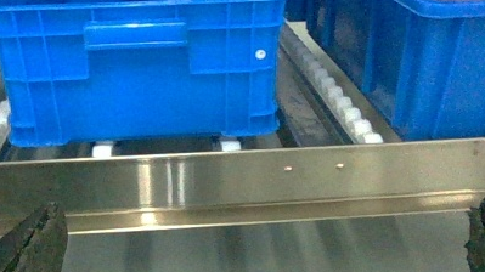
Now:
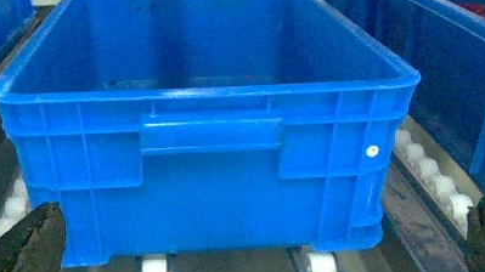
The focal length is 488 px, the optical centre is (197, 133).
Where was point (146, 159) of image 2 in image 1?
[90, 56]
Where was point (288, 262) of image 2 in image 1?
[206, 148]
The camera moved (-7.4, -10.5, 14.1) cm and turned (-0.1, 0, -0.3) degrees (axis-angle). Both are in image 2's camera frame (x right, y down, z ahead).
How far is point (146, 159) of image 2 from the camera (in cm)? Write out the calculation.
Same point in image 1: (90, 56)
Lens distortion: small
With the camera's turn undone = (90, 56) rotated by (0.1, 0, 0.3) degrees = (90, 55)
Parallax in y = 55 − 159 = -104 px
Pixels from centre = 55 − 133 = -78 px
Depth = (focal length × move down − pixels from centre × move ahead) ÷ parallax = (488 × (-10.5) − (-78) × 14.1) ÷ (-104) = (-5124 − (-1099.8)) ÷ (-104) = -4024.2 ÷ (-104) = 38.7 cm
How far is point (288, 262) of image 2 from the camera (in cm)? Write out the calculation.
Same point in image 1: (206, 148)
Lens distortion: small
With the camera's turn undone = (206, 148) rotated by (0.1, 0, 0.3) degrees = (206, 147)
Parallax in y = 147 − 262 = -115 px
Pixels from centre = 147 − 133 = 14 px
Depth = (focal length × move down − pixels from centre × move ahead) ÷ parallax = (488 × (-10.5) − 14 × 14.1) ÷ (-115) = (-5124 − 197.4) ÷ (-115) = -5321.4 ÷ (-115) = 46.3 cm
